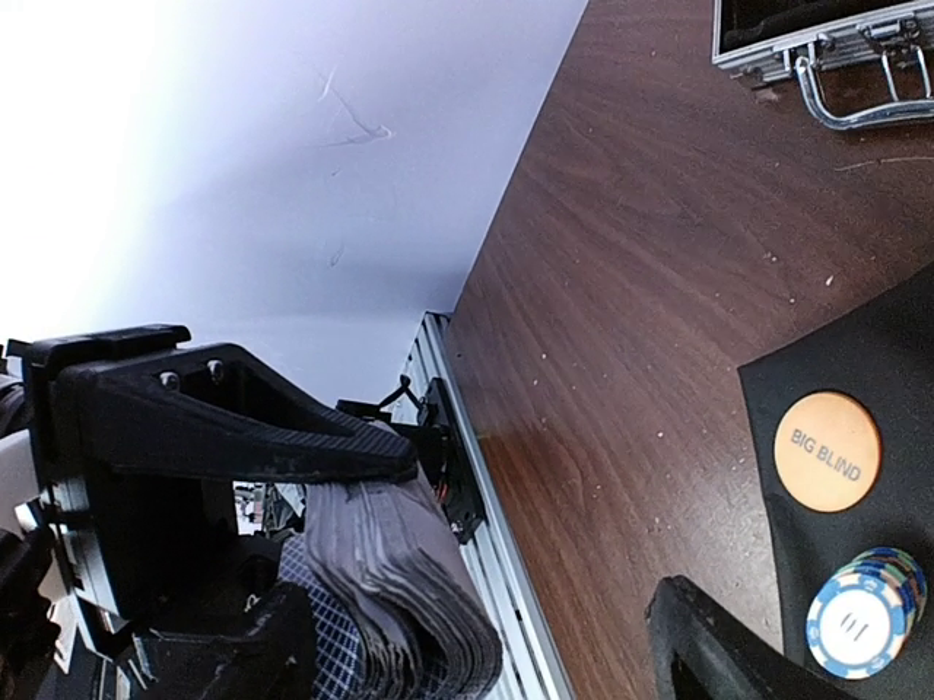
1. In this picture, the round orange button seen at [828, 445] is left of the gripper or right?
right
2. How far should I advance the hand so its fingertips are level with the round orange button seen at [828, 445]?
approximately 67 millimetres
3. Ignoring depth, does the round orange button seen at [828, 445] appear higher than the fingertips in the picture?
yes
